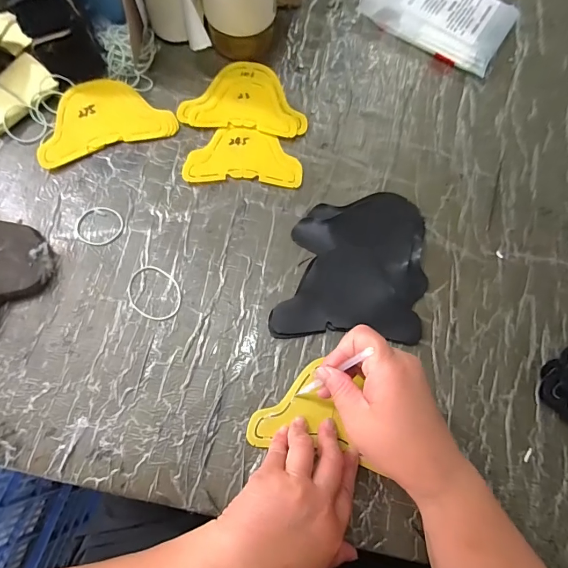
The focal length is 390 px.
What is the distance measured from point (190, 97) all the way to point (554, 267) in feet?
1.441

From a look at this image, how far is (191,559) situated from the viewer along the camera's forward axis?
0.243 m

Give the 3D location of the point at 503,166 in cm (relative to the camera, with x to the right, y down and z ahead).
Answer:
(24.8, -13.1, 45.8)

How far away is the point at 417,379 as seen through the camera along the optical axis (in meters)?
0.263

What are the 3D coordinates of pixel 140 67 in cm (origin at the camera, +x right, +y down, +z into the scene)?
(-16.9, -25.0, 47.4)

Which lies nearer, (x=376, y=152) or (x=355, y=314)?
(x=355, y=314)

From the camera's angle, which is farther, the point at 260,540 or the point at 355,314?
the point at 355,314

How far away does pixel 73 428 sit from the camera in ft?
1.088

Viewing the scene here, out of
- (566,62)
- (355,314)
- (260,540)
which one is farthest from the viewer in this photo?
(566,62)

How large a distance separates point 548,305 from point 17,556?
0.901 metres

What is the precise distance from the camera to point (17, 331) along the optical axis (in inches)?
14.29

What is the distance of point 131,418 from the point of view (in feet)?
1.109

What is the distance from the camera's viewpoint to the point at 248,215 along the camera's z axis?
0.422m

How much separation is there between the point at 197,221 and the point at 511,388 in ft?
1.152

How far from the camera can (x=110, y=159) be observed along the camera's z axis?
43.6 cm

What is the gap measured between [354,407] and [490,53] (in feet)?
1.511

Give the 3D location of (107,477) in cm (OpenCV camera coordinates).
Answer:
(-15.1, 16.6, 31.9)

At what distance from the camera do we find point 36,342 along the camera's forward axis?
1.181 feet

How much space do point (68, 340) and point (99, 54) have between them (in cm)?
32.4

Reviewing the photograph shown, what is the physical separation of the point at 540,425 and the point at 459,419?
0.076m

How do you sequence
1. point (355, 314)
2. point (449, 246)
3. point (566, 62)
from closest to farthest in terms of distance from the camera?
point (355, 314) → point (449, 246) → point (566, 62)

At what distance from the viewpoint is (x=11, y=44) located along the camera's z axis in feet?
1.518
